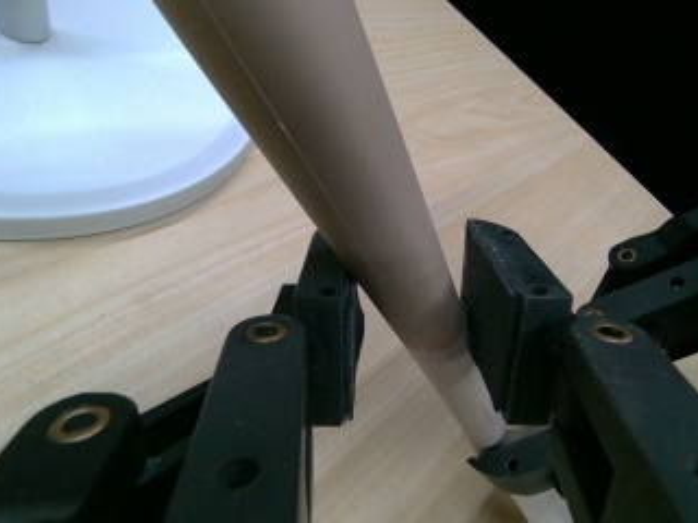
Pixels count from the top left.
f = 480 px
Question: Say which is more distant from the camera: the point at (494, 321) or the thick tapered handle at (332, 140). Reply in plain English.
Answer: In this photo, of the point at (494, 321) and the thick tapered handle at (332, 140), the more distant one is the point at (494, 321).

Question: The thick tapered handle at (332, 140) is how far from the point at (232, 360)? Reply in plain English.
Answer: The direct distance between the point at (232, 360) and the thick tapered handle at (332, 140) works out to 0.035 m.

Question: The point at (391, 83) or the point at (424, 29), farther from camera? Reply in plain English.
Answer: Given the point at (391, 83) and the point at (424, 29), the farther one from the lens is the point at (424, 29).

